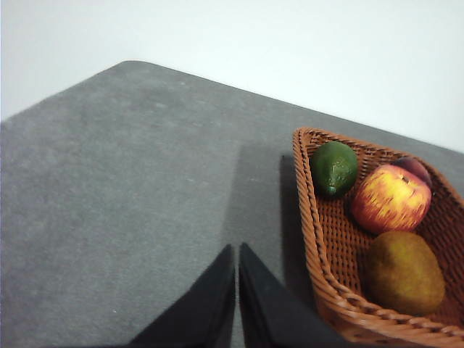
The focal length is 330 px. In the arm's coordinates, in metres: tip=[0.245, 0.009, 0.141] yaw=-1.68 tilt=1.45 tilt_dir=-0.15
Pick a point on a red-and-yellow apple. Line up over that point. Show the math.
Red-and-yellow apple: at (391, 198)
Where the gripper would land: below the image
Gap right in the image ~ 0.167 m
Gap up in the image ~ 0.178 m
Image right, in the arm's axes = (cos(yaw), sin(yaw)) = (cos(-1.68), sin(-1.68)) = (-0.109, -0.994)
Image up, in the arm's axes = (-sin(yaw), cos(yaw)) = (0.994, -0.109)
Move = gap right * image right + gap up * image up = 0.167 * (-0.109, -0.994) + 0.178 * (0.994, -0.109) = (0.159, -0.185) m
Target = tip + move = (0.245, 0.009) + (0.159, -0.185) = (0.404, -0.176) m
Length of the move = sqrt(0.159**2 + (-0.185)**2) = 0.244 m
Lined up before the move (within 0.02 m)? 0.244 >= 0.02, so no
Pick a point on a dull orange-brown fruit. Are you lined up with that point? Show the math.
Dull orange-brown fruit: at (404, 272)
Where the gripper would land: below the image
Gap right in the image ~ 0.148 m
Gap up in the image ~ 0.093 m
Image right, in the arm's axes = (cos(yaw), sin(yaw)) = (cos(-1.68), sin(-1.68)) = (-0.109, -0.994)
Image up, in the arm's axes = (-sin(yaw), cos(yaw)) = (0.994, -0.109)
Move = gap right * image right + gap up * image up = 0.148 * (-0.109, -0.994) + 0.093 * (0.994, -0.109) = (0.076, -0.157) m
Target = tip + move = (0.245, 0.009) + (0.076, -0.157) = (0.321, -0.148) m
Length of the move = sqrt(0.076**2 + (-0.157)**2) = 0.174 m
Lined up (within 0.02 m)? 0.174 >= 0.02, so no
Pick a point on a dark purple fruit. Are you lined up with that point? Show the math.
Dark purple fruit: at (415, 165)
Where the gripper would land: below the image
Gap right in the image ~ 0.224 m
Gap up in the image ~ 0.253 m
Image right, in the arm's axes = (cos(yaw), sin(yaw)) = (cos(-1.68), sin(-1.68)) = (-0.109, -0.994)
Image up, in the arm's axes = (-sin(yaw), cos(yaw)) = (0.994, -0.109)
Move = gap right * image right + gap up * image up = 0.224 * (-0.109, -0.994) + 0.253 * (0.994, -0.109) = (0.227, -0.250) m
Target = tip + move = (0.245, 0.009) + (0.227, -0.250) = (0.472, -0.241) m
Length of the move = sqrt(0.227**2 + (-0.250)**2) = 0.338 m
Lined up (within 0.02 m)? 0.338 >= 0.02, so no
